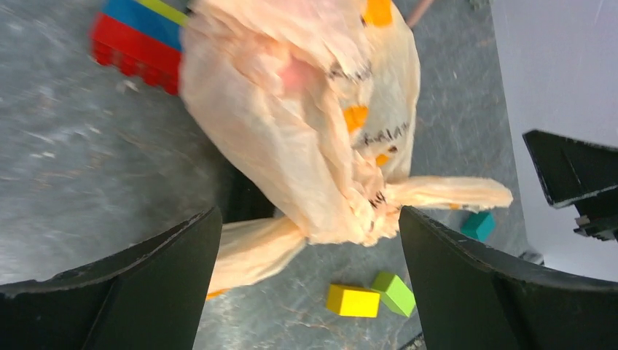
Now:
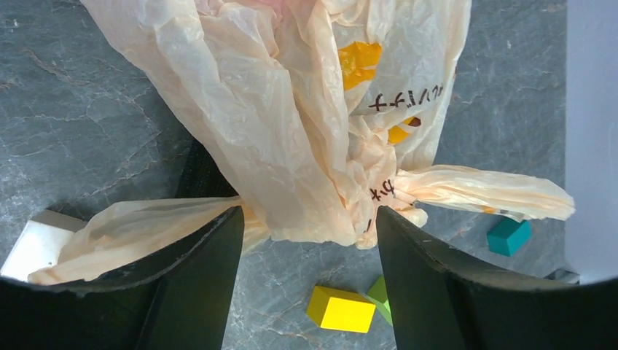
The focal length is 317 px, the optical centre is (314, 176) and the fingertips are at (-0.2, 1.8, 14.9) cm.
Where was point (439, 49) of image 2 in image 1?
[403, 100]
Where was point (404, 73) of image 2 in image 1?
[382, 118]
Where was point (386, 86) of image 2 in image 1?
[371, 127]
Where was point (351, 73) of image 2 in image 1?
[349, 124]
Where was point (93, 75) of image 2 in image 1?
[158, 141]
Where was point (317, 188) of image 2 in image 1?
[336, 202]
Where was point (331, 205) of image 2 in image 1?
[346, 213]
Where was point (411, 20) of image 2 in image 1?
[383, 86]
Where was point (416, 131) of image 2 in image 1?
[394, 155]
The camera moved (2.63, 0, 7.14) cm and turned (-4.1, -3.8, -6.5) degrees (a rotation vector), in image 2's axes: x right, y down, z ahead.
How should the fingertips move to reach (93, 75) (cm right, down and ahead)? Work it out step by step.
Match in image 1: (158, 141)
Lens distortion: small
Without the rotation = (158, 141) rotated by (4.1, 3.8, 6.5) degrees = (188, 103)
Shift in x = 188 - 93 = 95 px
Pixels from centre = 188 - 314 = -126 px
Depth = (focal length * move right - pixels from centre * move ahead) / shift = (317 * 2.63 - (-126) * 7.14) / 95 = (833.71 - (-899.64)) / 95 = 1733.35 / 95 = 18.2 cm
Right of the camera ≈ -12.8 cm
Down from the camera ≈ -5.9 cm
Offset = (right, down, depth) - fingertips = (-12.8, -5.9, 18.2) - (-0.2, 1.8, 14.9) = (-12.6, -7.7, 3.3) cm
Between the fingers? no
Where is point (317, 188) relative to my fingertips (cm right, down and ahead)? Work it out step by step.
Match in image 1: (336, 202)
Lens distortion: small
Without the rotation = (336, 202) rotated by (4.1, 3.8, 6.5) degrees = (355, 183)
Shift in x = 355 - 317 = 38 px
Pixels from centre = 355 - 314 = 41 px
Depth = (focal length * move right - pixels from centre * move ahead) / shift = (317 * 2.63 - 41 * 7.14) / 38 = (833.71 - 292.74) / 38 = 540.97 / 38 = 14.2 cm
Right of the camera = (x - centre x) * depth / focal length = (317 - 314) * 14.2 / 317 = 0.1 cm
Down from the camera = (y - centre y) * depth / focal length = (188 - 176) * 14.2 / 317 = 0.5 cm
Offset = (right, down, depth) - fingertips = (0.1, 0.5, 14.2) - (-0.2, 1.8, 14.9) = (0.3, -1.3, -0.7) cm
Between the fingers? maybe
